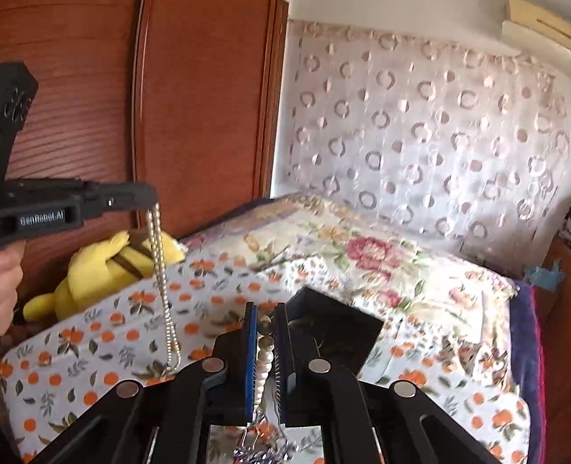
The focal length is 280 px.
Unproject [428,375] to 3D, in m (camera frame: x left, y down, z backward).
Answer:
(-0.207, 0.198, -0.311)

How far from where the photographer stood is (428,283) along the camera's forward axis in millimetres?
1000

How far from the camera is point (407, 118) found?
1.752m

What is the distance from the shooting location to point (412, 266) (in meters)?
1.105

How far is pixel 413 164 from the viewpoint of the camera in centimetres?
184.5

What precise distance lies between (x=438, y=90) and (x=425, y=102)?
0.457 feet

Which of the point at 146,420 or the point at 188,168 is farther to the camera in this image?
the point at 188,168

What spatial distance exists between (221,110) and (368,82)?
131.8 centimetres

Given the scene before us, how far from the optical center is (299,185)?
7.942ft

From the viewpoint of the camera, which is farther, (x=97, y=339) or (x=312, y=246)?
(x=312, y=246)

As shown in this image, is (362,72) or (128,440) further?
(362,72)

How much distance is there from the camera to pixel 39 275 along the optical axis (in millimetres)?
603

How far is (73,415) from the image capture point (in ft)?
0.624

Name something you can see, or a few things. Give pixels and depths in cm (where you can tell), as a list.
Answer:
- chunkier pearl strand (265, 362)
- black box (338, 331): 36.6 cm
- wooden wardrobe (111, 99): 67.9 cm

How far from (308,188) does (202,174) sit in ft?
4.567

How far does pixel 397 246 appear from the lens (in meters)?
1.247

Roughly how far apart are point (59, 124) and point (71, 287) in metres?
0.498

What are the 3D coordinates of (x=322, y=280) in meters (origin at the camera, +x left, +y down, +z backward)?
(-0.132, 0.170, -0.949)
